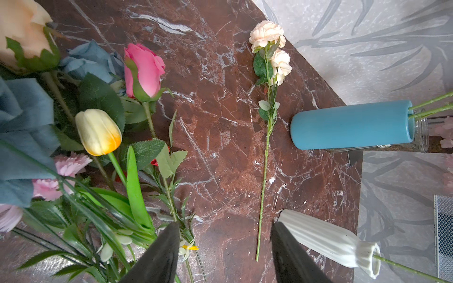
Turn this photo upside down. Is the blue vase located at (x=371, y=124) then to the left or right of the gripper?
left
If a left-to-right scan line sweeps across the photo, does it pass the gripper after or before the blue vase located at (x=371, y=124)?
before
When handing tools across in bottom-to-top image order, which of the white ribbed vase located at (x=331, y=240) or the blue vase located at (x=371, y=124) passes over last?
the blue vase
